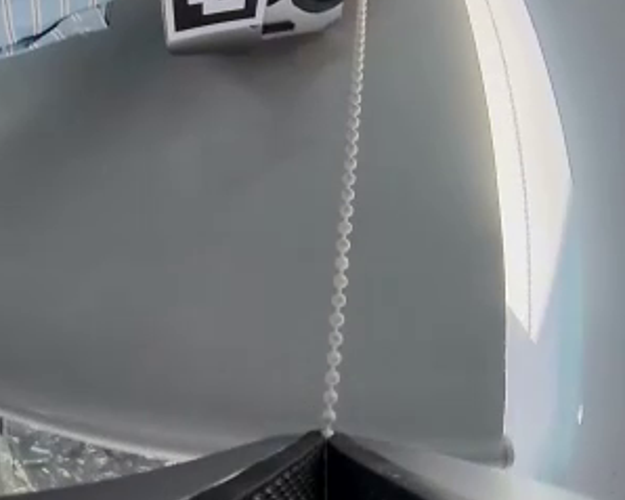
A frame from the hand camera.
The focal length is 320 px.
Q1. What's the distance between the surface at column 196, row 13 and the surface at column 303, row 24 (centimeters)? Tell me briefly.
A1. That's roughly 7.0 centimetres.

Q2. Let me know the depth of the surface at column 256, row 133. Measure in centimeters. Tell me briefly.
A2. Maybe 16.6 centimetres.

Q3. Is the surface at column 263, row 1 in front of the surface at column 303, row 24, as seen from the camera? (Y/N)
A3. Y.

Q4. need distance the surface at column 328, row 17 to the surface at column 154, row 131
Measure in centimeters. Tell me briefly.
A4. ~12.6 centimetres

Q5. distance from the surface at column 269, row 24 to the surface at column 256, row 133 (centimeters)? Tell me briefly.
A5. approx 7.2 centimetres

Q6. the depth at the surface at column 269, row 24 (centimeters)? Tell me briefly.
A6. Estimated at 16.9 centimetres.

